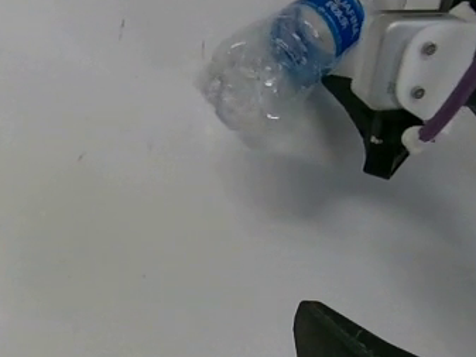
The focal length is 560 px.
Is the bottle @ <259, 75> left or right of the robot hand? right
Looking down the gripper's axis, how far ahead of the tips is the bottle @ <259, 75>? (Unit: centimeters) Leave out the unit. 29.2
